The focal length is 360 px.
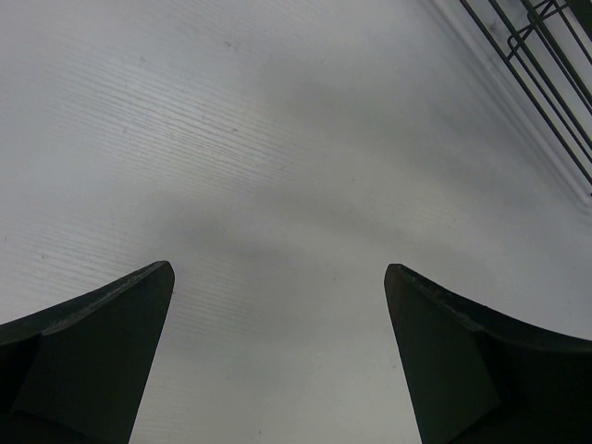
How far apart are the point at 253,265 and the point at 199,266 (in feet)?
0.133

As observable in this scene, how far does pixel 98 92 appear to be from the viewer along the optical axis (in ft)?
0.766

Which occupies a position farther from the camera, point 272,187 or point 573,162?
point 573,162

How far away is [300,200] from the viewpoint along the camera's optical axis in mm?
282

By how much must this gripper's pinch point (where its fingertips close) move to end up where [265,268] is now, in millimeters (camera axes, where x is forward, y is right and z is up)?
(131, -16, -15)

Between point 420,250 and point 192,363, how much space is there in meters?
0.211

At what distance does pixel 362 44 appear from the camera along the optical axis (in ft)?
0.917

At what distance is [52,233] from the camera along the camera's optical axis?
9.28 inches

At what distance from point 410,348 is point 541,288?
1.079ft

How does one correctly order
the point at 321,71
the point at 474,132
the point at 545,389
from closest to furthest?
the point at 545,389 → the point at 321,71 → the point at 474,132

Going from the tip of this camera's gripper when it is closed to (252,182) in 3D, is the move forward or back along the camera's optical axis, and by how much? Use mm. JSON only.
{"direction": "forward", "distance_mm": 120}

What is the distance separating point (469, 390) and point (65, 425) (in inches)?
3.60

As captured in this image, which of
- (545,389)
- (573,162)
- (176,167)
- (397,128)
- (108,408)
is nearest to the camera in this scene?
(545,389)

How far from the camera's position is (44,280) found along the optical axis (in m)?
0.238

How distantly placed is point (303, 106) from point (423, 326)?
0.679 ft

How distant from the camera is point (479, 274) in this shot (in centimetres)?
34.2

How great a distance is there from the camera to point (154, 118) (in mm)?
245

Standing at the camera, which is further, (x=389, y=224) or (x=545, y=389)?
(x=389, y=224)

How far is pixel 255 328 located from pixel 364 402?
0.128 m

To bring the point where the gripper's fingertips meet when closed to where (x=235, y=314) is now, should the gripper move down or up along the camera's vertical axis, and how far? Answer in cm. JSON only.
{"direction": "down", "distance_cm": 4.9}

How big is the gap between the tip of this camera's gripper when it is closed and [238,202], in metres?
0.129

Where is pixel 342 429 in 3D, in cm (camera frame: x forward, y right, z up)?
(32.1, 4.5, -18.0)

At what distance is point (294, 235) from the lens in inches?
11.18

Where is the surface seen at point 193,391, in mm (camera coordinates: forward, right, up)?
(277, -76, -126)

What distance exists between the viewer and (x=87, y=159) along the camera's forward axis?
236 millimetres

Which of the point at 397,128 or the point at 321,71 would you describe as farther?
the point at 397,128

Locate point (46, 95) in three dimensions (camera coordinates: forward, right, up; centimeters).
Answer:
(22.6, -15.5, 8.4)
